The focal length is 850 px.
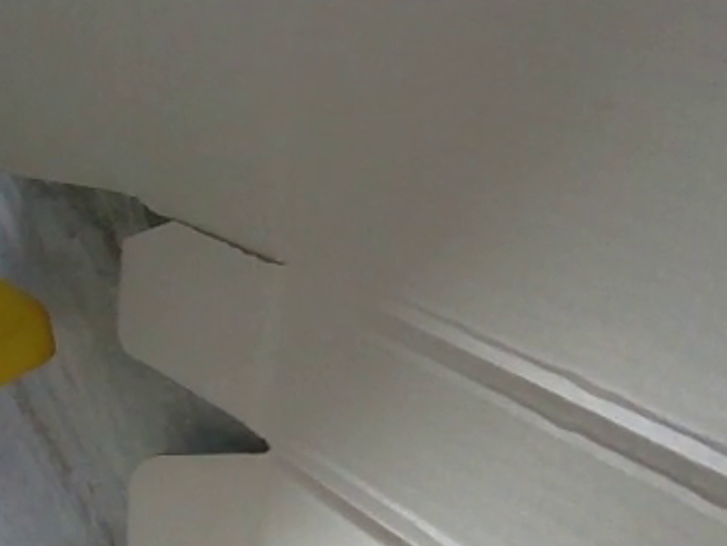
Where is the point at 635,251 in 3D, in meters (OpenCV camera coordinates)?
(0.039, -0.003, 0.117)

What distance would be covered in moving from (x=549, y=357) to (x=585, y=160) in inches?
1.22

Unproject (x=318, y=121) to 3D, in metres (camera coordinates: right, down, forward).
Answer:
(-0.008, -0.028, 0.161)

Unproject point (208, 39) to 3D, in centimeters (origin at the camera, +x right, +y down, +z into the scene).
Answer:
(-3.2, -4.8, 18.3)

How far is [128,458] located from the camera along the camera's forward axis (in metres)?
0.23

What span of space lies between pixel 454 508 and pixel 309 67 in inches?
3.35

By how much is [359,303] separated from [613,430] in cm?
5.6

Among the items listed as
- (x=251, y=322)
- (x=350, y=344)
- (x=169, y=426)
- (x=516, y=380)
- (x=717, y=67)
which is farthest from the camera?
(x=169, y=426)

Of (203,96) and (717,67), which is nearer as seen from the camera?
(717,67)

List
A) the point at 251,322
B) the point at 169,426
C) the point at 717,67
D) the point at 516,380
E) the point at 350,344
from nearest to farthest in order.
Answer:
the point at 717,67, the point at 516,380, the point at 350,344, the point at 251,322, the point at 169,426

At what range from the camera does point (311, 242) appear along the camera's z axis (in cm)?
16.7

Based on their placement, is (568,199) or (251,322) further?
(251,322)

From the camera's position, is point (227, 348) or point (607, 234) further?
point (227, 348)

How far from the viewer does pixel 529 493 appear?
135 millimetres

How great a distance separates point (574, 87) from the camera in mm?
122

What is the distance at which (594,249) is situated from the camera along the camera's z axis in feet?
0.40

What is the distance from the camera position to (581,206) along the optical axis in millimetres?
123

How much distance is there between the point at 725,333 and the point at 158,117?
0.14 metres

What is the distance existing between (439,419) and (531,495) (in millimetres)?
22

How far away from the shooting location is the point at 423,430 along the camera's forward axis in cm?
15.1

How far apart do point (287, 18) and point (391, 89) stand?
0.099ft

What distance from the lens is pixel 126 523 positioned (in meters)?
0.23

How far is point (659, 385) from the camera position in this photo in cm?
11.7
